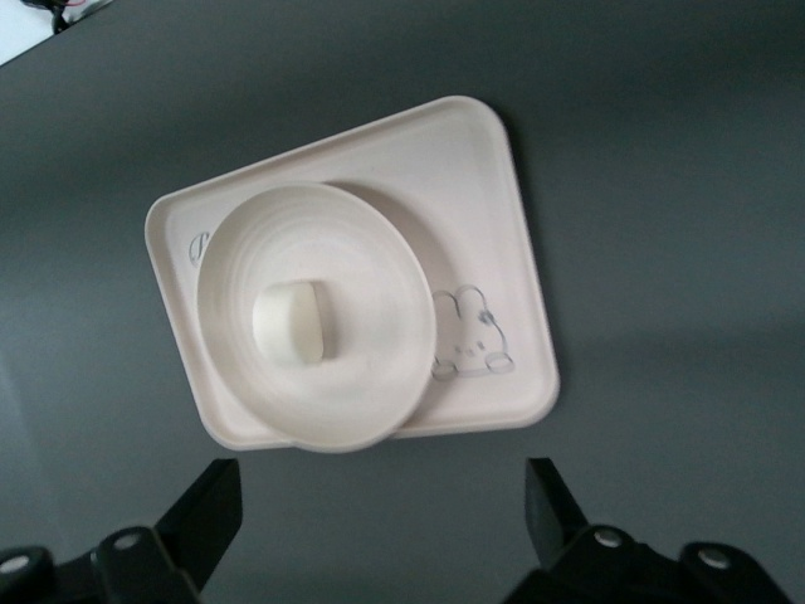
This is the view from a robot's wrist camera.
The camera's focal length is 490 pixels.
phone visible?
No.
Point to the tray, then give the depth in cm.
(x=484, y=164), 30.5cm
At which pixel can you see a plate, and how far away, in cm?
(x=366, y=252), 34.3cm
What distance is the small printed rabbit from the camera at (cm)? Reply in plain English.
Depth: 33.2cm.
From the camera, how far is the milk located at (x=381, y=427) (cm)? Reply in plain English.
I can't tell, because I don't see any milk.
